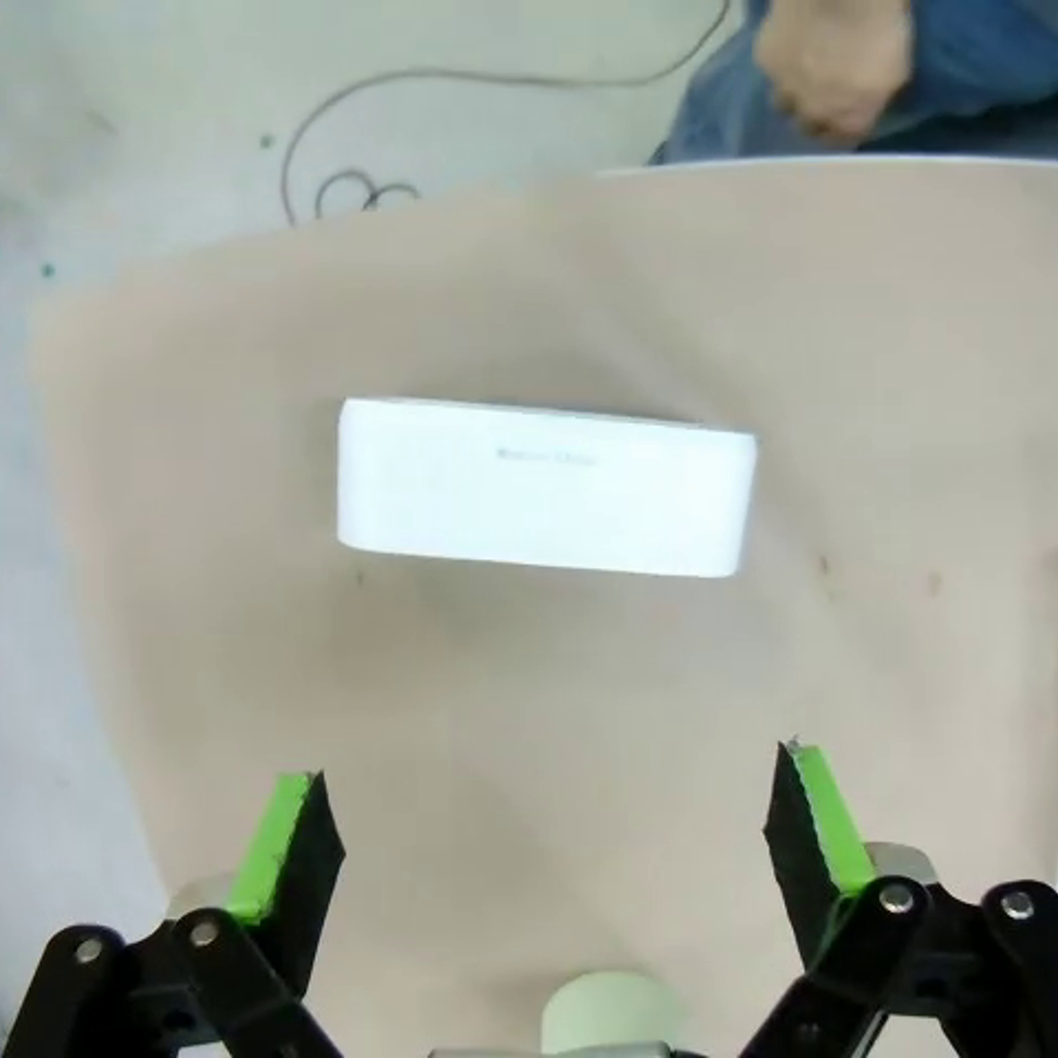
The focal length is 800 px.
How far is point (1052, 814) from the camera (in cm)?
33.6
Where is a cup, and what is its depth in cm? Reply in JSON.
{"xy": [609, 1017], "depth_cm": 32.0}
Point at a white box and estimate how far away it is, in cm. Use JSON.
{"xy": [541, 488], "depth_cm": 24.5}
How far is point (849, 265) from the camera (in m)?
0.30
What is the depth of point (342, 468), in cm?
25.3
